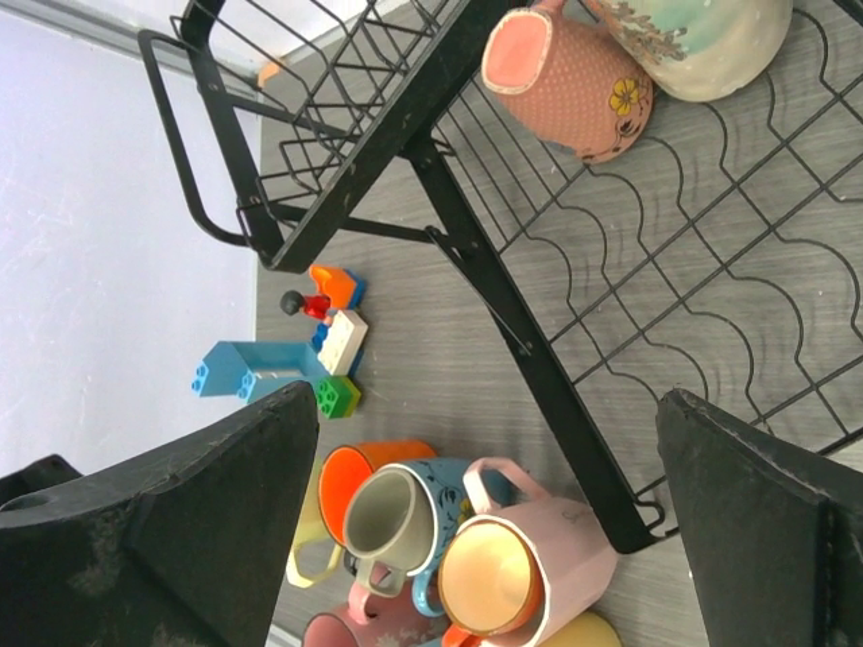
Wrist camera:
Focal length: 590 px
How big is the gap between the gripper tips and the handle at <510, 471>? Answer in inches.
Approximately 11 inches.
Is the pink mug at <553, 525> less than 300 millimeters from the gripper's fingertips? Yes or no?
Yes.
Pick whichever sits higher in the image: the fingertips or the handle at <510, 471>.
The fingertips.
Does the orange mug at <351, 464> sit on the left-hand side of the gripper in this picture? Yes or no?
Yes.
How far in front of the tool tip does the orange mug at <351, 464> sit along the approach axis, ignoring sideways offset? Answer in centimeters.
Approximately 16 centimeters.
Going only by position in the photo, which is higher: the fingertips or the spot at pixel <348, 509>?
The fingertips.
